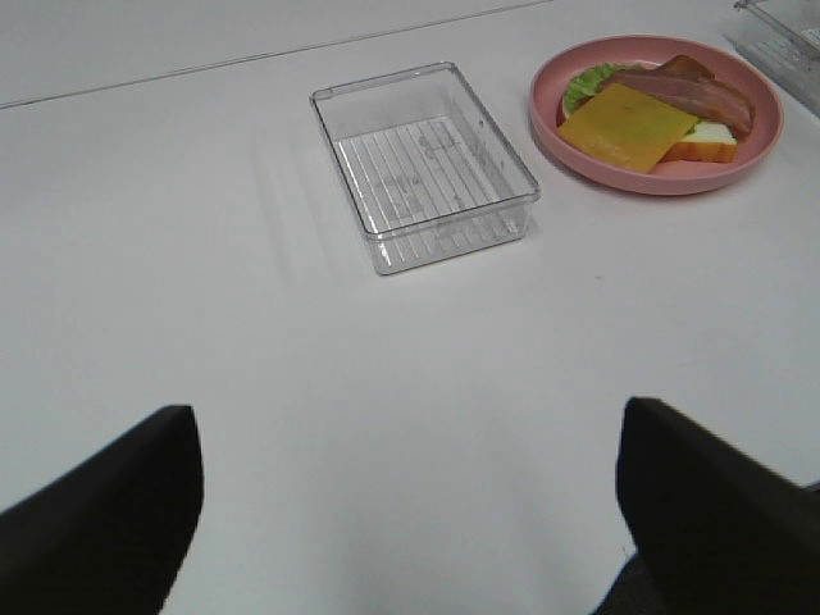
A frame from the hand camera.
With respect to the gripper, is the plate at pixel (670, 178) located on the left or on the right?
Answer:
right
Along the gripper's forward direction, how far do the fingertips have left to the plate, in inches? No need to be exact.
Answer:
approx. 15 inches
